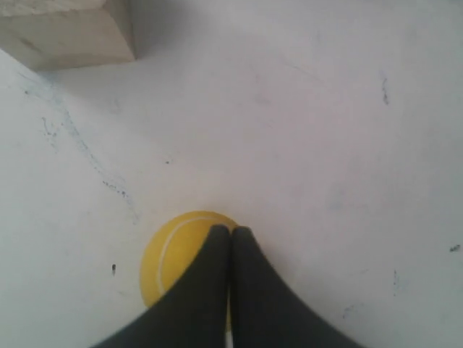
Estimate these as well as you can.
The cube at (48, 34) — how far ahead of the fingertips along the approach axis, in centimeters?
around 7.9 centimeters
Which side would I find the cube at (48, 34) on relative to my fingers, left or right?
left
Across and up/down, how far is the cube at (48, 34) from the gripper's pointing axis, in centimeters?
left 8.4 centimeters, up 6.7 centimeters
